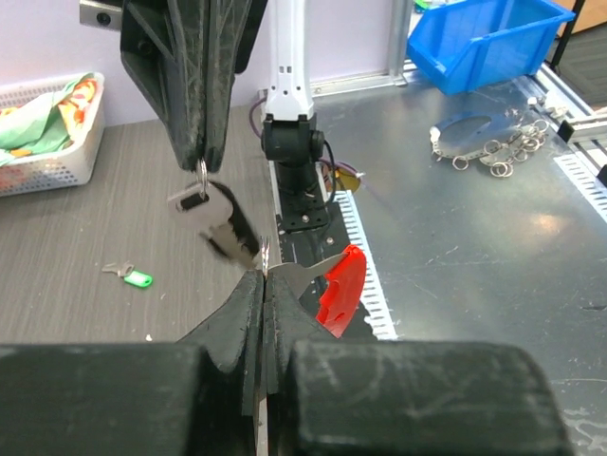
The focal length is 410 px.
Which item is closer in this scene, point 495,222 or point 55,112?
point 495,222

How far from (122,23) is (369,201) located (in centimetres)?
53.3

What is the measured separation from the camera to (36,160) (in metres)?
0.635

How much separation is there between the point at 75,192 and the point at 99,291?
0.799 feet

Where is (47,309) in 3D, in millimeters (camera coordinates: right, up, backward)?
(-375, -119, -566)

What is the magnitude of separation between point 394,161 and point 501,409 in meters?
0.718

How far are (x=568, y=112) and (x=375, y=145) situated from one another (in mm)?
349

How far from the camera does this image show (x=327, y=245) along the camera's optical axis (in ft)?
2.008

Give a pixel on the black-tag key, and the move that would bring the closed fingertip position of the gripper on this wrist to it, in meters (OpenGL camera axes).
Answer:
(218, 221), offset (-0.019, 0.021, -0.014)

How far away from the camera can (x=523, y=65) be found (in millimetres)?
832

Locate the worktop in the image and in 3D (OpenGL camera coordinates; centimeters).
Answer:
(9,286), at (-45.7, -9.1, -59.6)

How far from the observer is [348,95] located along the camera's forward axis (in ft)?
2.843

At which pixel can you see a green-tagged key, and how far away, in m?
(136, 277), 0.589 m

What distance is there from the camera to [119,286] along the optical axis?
23.10 inches

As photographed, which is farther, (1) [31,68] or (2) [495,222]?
(1) [31,68]

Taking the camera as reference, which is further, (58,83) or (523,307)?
(58,83)

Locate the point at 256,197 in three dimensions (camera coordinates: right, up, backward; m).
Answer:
(-0.080, 0.052, -0.689)

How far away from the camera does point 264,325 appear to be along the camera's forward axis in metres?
0.096

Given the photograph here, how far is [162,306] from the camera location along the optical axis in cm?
56.2

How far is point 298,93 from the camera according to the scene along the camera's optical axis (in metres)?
0.550
